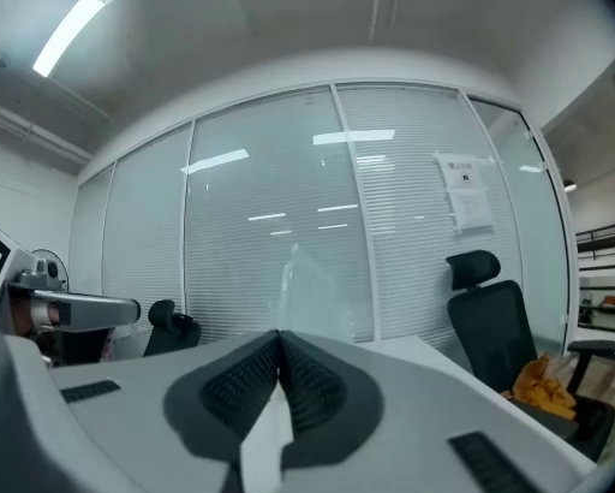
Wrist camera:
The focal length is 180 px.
The estimated depth of the point at 416,105 from the camera is 98.2 centimetres.
As for the point at 149,178 and the point at 368,257, the farther away is the point at 149,178.
The distance from the camera to the point at 353,130 is 97.4 centimetres.
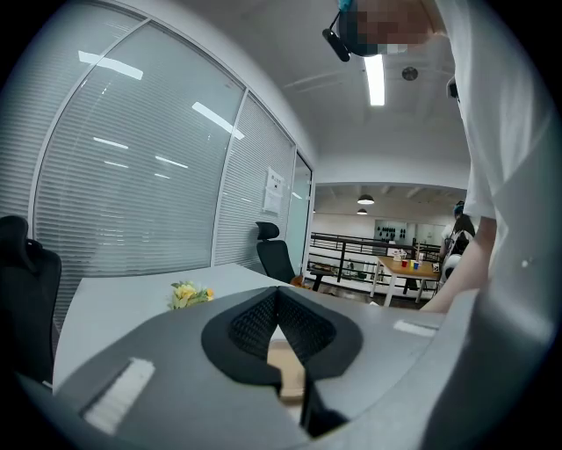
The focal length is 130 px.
The estimated depth of the point at 335,177 from the camera is 262.5 centimetres.
As for the point at 359,170 and the point at 181,301, the farther away is the point at 359,170.
The distance from the camera to the point at 176,183 is 63.9 centimetres.
